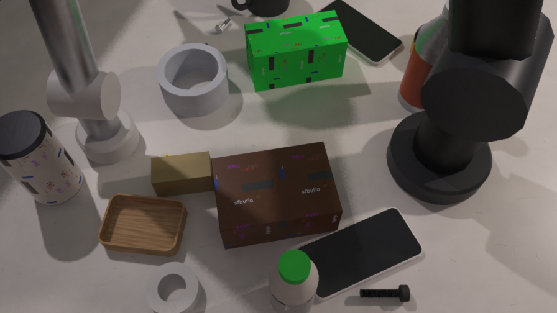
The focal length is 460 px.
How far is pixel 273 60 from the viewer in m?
0.641

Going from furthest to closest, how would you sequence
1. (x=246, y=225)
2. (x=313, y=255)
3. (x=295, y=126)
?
(x=295, y=126) > (x=313, y=255) > (x=246, y=225)

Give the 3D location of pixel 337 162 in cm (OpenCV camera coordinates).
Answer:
(8.0, 0.8, 62.9)

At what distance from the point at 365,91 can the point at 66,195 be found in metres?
0.437

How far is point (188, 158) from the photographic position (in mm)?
585

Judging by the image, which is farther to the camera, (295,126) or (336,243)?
(295,126)

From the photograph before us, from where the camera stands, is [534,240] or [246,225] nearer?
[246,225]

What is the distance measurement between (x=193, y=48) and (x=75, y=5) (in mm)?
216

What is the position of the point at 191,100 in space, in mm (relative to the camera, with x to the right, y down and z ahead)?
(-119, -76, 635)

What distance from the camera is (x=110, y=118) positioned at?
0.557 meters

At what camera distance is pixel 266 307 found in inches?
20.83

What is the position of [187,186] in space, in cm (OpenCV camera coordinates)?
(-11.5, 3.8, 58.6)

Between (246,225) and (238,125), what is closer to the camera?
(246,225)

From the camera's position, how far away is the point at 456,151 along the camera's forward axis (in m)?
0.533

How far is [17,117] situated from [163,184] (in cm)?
17.8

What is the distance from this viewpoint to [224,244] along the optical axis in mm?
550

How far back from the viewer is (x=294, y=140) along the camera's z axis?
0.647 meters

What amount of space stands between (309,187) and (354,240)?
8.8 centimetres

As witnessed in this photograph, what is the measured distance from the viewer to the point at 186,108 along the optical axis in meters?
0.650

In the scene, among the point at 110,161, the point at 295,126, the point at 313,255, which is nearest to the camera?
the point at 313,255

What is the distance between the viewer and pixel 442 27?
1.822 ft

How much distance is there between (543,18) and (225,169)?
1.209 ft

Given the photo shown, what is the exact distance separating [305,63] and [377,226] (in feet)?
0.824
